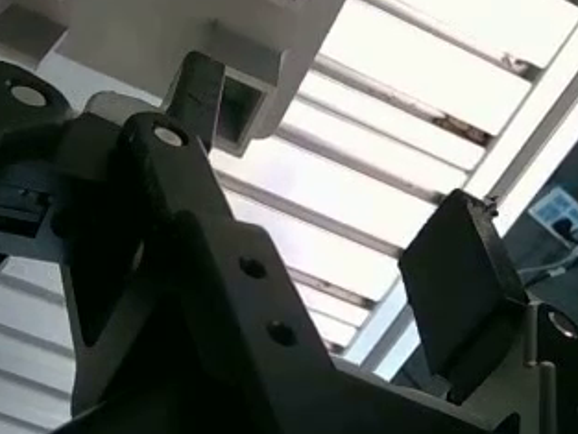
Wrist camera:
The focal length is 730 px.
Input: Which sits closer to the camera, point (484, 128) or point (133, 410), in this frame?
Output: point (133, 410)
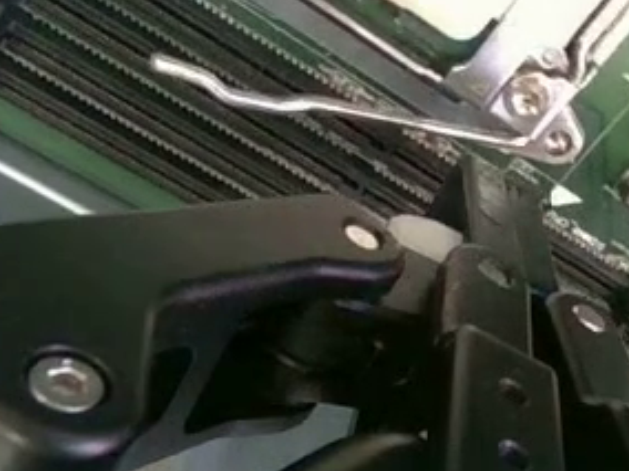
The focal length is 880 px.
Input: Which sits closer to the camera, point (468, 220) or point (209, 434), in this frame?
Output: point (209, 434)
